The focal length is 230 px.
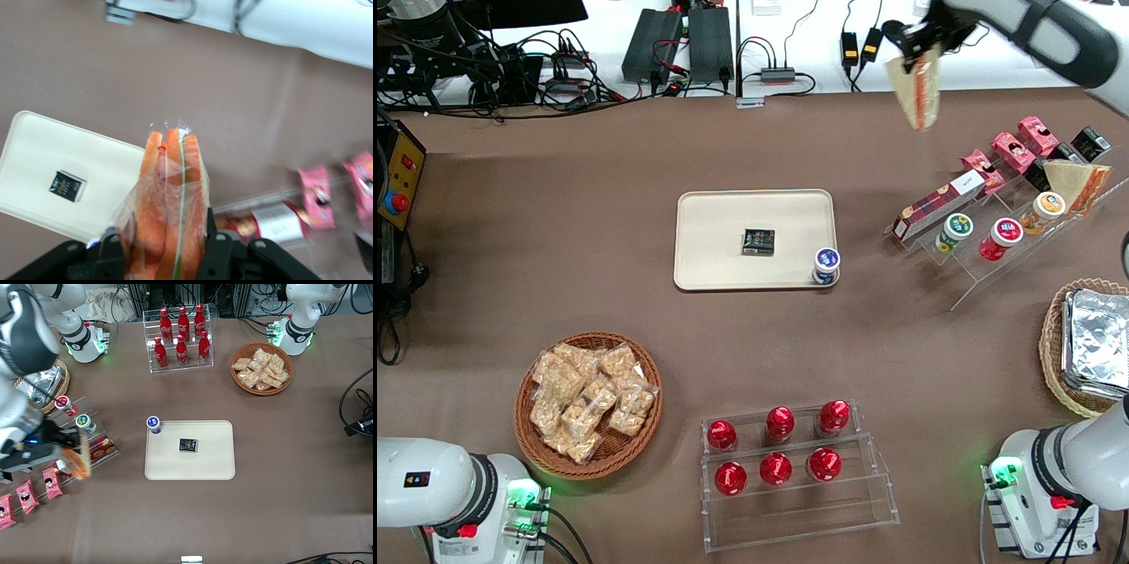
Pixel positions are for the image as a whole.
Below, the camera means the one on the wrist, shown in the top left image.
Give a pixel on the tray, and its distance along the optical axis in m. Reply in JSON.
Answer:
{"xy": [35, 151], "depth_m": 0.576}

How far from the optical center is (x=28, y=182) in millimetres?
574

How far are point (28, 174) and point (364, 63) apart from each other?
0.87 m

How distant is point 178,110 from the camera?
55.4 cm

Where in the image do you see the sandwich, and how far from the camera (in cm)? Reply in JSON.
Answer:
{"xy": [169, 204], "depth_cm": 12.2}

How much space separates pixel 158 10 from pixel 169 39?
8.2 cm

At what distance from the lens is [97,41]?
57.7 centimetres

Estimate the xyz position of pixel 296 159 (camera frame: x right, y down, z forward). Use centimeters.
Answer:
(25.5, 4.7, 52.9)

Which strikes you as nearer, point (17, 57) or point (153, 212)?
point (153, 212)

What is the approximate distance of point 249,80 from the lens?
54.5 cm

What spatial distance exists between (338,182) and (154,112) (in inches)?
18.41

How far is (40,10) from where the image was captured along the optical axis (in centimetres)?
59.2

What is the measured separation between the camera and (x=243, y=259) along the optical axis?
0.322ft

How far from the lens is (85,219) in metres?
0.56

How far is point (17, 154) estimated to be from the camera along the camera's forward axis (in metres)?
0.58

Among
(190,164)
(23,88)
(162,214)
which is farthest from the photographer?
(23,88)

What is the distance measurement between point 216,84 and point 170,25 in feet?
0.63

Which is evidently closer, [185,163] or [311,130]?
[185,163]

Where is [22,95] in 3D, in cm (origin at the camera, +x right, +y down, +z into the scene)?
(-44.0, -11.9, 58.7)
